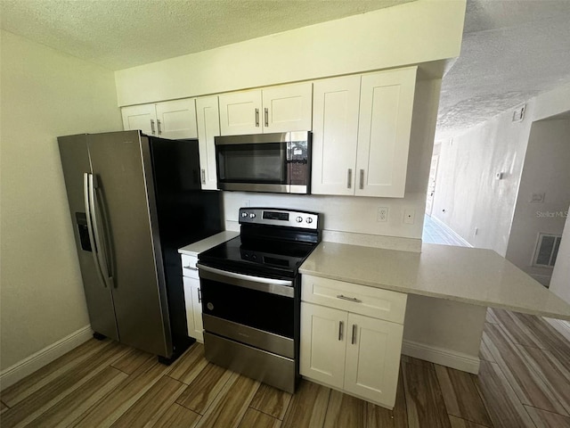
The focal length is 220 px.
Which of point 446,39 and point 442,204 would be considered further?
point 442,204

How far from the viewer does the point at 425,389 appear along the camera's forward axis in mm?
1586

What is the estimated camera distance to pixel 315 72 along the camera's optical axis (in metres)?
1.45

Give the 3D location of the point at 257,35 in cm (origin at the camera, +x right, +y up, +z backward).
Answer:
(-19, 124, -155)

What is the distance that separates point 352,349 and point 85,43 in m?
2.84

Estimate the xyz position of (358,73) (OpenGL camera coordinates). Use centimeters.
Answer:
(45, 86, -138)

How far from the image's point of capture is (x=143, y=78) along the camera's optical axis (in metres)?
2.02

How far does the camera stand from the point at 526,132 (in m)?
2.92

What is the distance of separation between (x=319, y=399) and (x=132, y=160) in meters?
2.02

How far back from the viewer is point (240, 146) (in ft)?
5.57

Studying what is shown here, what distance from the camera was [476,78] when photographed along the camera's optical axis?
216 centimetres

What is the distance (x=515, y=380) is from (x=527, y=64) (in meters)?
2.54

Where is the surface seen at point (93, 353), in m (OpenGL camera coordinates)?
(-1.64, -1.19, -1.92)

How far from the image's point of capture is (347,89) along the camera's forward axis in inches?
55.7

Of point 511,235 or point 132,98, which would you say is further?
point 511,235

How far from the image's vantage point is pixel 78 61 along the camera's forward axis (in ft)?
6.22

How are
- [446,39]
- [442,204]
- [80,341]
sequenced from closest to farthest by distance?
[446,39]
[80,341]
[442,204]

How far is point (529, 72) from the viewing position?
2068mm

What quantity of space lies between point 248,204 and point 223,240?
416mm

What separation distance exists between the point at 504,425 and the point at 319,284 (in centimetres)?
140

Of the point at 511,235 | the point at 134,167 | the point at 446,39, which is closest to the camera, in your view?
the point at 446,39

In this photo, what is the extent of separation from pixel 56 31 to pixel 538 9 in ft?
9.69

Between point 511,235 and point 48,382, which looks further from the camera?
point 511,235
